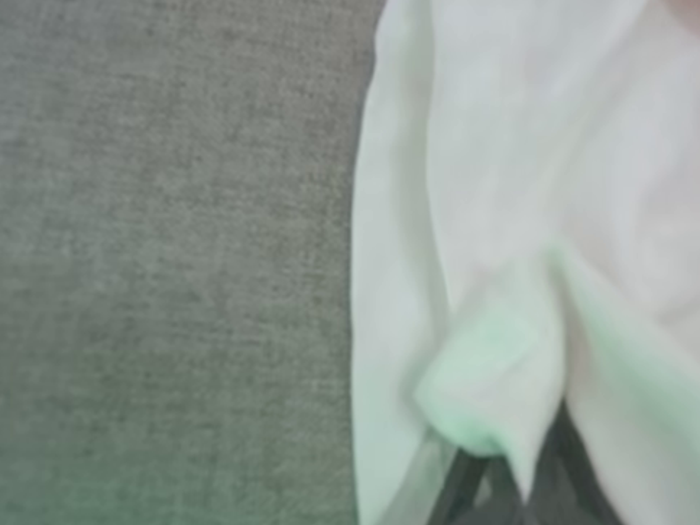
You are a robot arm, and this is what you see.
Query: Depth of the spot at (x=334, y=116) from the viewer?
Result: 4.9 inches
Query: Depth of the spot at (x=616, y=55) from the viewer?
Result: 5.0 inches
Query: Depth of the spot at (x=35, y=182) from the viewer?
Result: 4.7 inches
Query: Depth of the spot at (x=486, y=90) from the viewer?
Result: 4.7 inches
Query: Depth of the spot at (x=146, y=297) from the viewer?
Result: 4.4 inches
